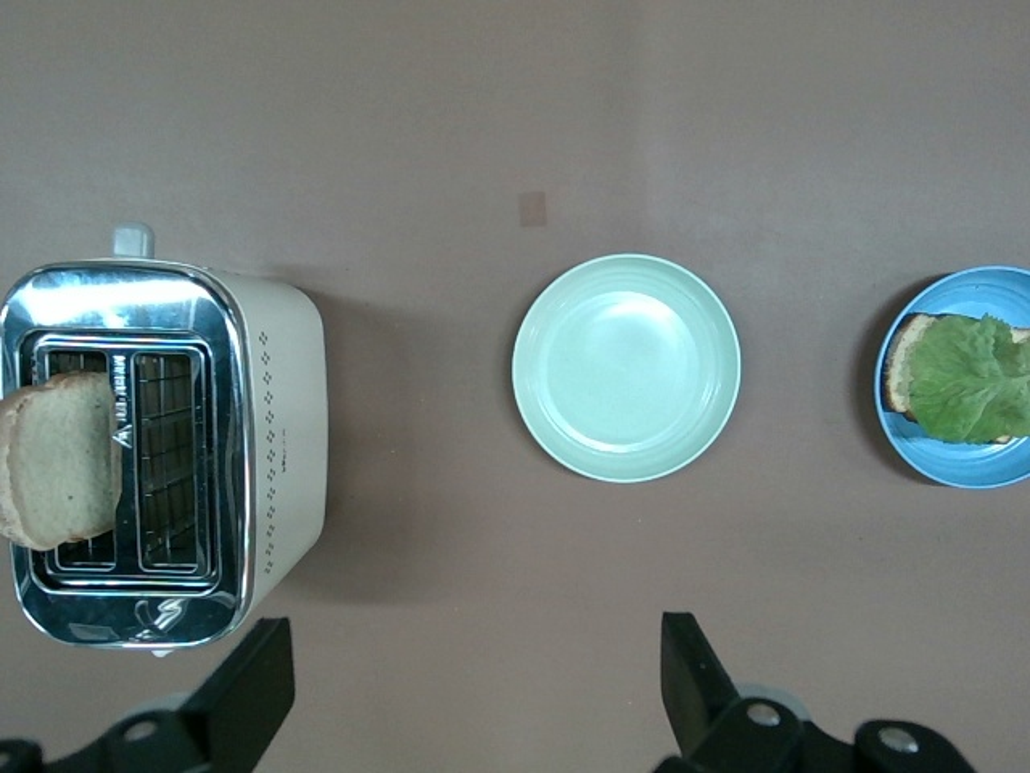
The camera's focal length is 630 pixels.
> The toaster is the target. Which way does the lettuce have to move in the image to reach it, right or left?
left
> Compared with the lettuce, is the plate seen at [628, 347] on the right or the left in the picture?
left
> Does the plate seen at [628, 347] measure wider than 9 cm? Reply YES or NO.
YES
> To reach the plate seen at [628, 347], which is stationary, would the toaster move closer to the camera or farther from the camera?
farther
